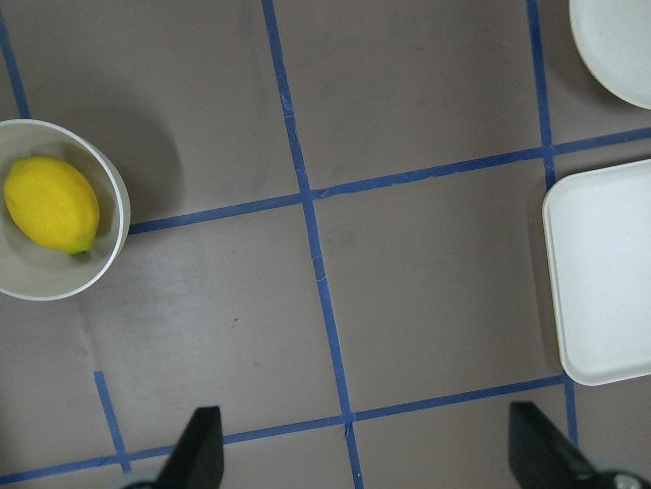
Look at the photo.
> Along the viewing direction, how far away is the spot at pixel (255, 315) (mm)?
Approximately 483 millimeters.
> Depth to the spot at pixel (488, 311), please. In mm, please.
Roughly 486 millimeters.
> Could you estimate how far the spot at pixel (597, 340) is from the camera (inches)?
The camera is 19.3 inches from the spot at pixel (597, 340).
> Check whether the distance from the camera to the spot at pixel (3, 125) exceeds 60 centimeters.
no
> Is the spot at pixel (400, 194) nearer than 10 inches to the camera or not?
no
